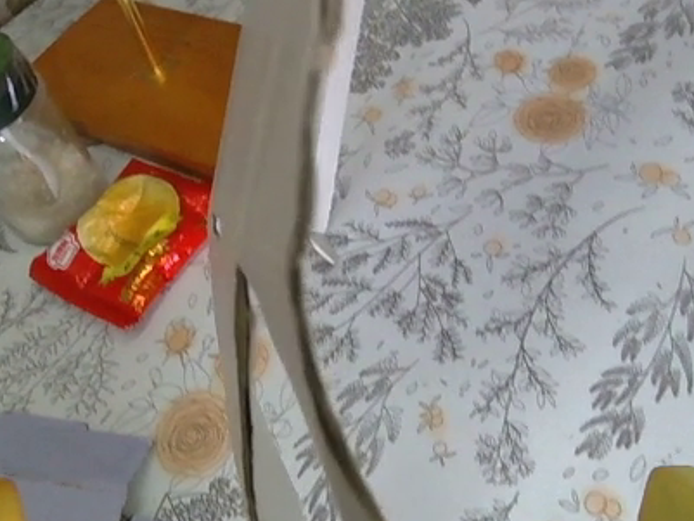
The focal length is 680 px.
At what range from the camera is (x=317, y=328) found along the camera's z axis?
13.25 inches

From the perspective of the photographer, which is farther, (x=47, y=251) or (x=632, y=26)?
(x=632, y=26)

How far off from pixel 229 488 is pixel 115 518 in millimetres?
49

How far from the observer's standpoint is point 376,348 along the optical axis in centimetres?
32.5

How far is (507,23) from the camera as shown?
1.469 feet

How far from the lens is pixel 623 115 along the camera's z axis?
385 mm

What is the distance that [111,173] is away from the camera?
1.402 feet

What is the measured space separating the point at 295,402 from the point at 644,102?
0.846 ft

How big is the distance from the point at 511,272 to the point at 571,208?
1.99 inches

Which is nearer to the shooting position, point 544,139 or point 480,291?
point 480,291

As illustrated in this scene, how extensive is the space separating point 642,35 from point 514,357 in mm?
237

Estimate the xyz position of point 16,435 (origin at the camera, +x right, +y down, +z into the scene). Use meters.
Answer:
(-0.162, 0.086, 0.321)

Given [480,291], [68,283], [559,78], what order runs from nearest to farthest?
1. [480,291]
2. [68,283]
3. [559,78]

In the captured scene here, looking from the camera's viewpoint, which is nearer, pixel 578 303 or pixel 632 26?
pixel 578 303

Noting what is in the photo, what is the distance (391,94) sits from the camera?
42.6 cm

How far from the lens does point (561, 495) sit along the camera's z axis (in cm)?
27.3

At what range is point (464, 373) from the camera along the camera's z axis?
31.1 centimetres

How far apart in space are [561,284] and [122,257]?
0.23 m

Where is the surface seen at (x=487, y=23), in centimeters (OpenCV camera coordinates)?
(9.3, -15.7, 45.0)

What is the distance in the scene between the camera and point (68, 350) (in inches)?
13.89

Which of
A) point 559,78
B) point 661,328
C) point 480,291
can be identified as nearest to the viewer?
point 661,328

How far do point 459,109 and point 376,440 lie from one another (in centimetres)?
20.9

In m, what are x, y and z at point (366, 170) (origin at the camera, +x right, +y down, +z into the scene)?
(0.011, -0.052, 0.392)
